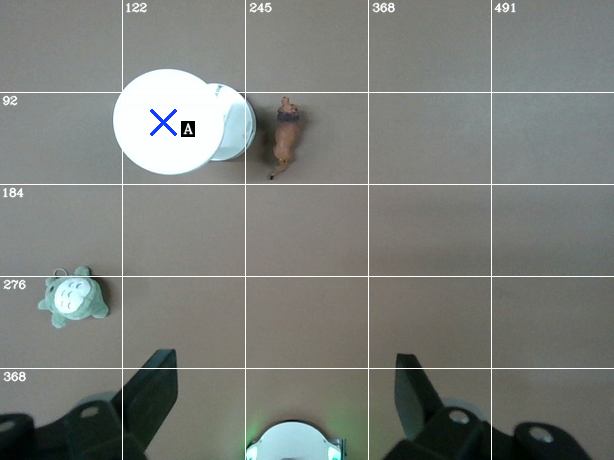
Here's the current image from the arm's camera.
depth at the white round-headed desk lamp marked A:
396mm.
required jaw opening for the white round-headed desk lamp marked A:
107mm.
